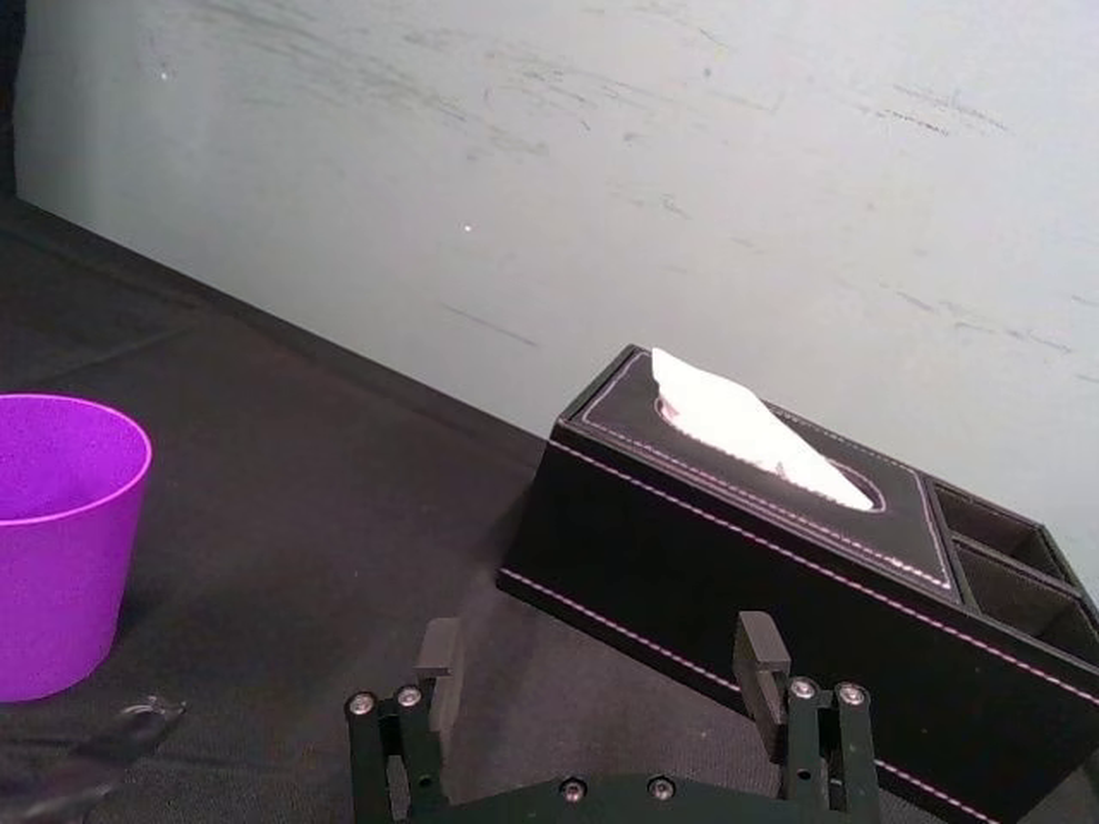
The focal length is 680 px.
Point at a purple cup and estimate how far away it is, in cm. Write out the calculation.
Position in the image: (74, 455)
Endpoints: (75, 399), (75, 682)
Span in pixels = 682 - 399 = 283 px
Actual span ≈ 9.2 cm
Distance from the camera = focal length × actual span / span in pixels = 680 × 9.2 / 283 = 22.1 cm
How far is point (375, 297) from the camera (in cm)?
76.0
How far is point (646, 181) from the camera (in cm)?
61.8
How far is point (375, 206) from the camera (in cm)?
72.0
